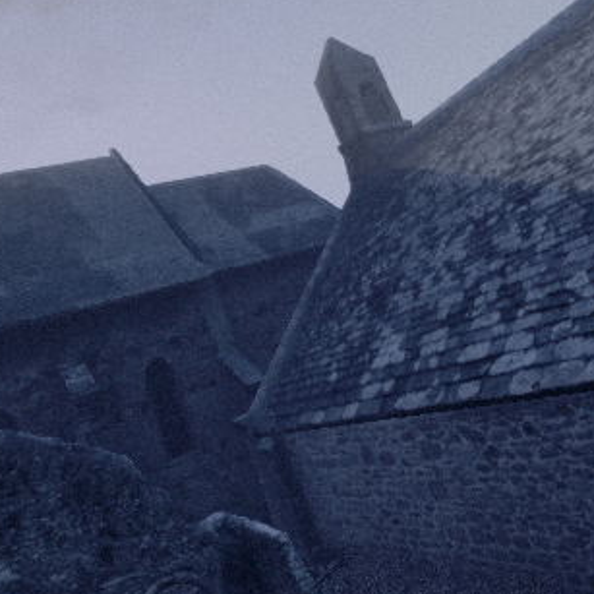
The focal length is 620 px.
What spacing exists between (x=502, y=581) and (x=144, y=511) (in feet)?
18.3

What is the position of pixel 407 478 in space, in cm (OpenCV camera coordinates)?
(176, 302, 1159)

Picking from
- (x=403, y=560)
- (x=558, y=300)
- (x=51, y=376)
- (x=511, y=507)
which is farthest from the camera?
(x=51, y=376)

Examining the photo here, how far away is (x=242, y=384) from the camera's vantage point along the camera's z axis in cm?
1645

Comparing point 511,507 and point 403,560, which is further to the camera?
point 403,560

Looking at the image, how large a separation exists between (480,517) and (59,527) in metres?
6.69

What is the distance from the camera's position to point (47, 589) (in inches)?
400

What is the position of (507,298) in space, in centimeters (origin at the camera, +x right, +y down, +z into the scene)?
(305, -5, 1007)

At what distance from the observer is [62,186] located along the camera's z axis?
19.9m

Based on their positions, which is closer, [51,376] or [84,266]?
[51,376]

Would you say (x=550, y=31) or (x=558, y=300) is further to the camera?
(x=550, y=31)

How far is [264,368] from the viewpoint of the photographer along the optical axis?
732 inches

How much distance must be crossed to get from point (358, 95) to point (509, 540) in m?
12.9

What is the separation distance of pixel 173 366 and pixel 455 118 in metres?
9.63

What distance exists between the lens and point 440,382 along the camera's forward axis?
1039 cm

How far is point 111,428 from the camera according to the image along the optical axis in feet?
51.4

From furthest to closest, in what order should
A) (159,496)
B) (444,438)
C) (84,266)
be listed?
(84,266)
(159,496)
(444,438)

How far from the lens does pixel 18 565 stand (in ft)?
33.0

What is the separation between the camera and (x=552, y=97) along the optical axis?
1213 cm

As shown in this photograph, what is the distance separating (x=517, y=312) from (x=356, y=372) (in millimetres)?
3964

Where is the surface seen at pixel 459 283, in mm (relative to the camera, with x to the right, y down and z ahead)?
(2700, -314, 11438)

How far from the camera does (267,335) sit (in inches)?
745

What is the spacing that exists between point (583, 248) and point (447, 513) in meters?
4.70
